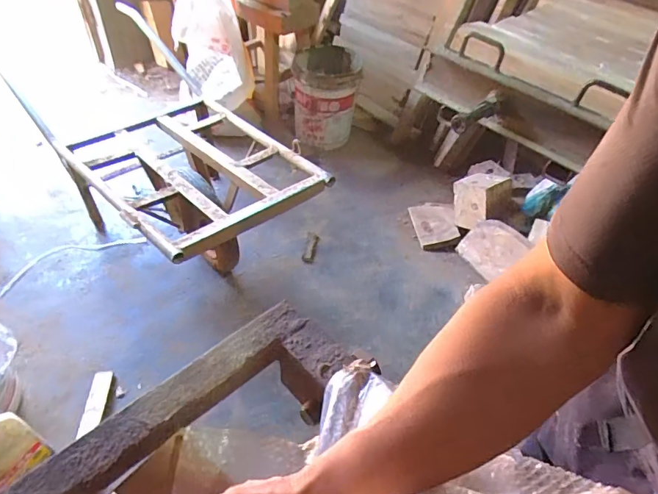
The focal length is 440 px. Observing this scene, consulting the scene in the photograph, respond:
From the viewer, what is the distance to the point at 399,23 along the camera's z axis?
189.6cm

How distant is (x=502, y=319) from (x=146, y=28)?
1.988 m

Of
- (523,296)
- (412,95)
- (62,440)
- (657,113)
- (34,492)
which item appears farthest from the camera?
(412,95)

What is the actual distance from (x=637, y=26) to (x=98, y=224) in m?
2.026

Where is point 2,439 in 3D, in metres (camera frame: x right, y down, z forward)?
(-0.728, 0.430, 0.947)

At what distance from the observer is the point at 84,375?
4.223 feet

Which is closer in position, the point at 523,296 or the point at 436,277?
the point at 523,296

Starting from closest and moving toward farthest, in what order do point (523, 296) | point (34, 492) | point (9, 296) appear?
point (523, 296) → point (34, 492) → point (9, 296)

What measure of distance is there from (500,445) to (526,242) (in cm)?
134.6

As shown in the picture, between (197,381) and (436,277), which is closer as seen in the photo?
(197,381)

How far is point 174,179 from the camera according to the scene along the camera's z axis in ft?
3.940

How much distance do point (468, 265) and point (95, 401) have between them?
4.371ft

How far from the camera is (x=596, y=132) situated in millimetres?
1057

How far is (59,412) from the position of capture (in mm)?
1228

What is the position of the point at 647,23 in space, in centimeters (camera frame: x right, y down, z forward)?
(107.9, -75.9, 153.5)

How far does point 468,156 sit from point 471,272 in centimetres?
53.9

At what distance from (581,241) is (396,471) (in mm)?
209

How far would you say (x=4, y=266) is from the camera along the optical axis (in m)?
1.483

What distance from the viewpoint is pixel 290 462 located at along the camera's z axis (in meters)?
0.505

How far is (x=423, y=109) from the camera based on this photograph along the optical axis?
6.581 feet

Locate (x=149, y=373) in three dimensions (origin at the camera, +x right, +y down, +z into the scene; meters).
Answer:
(-0.550, 0.386, 1.320)

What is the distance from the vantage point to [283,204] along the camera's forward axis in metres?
1.123
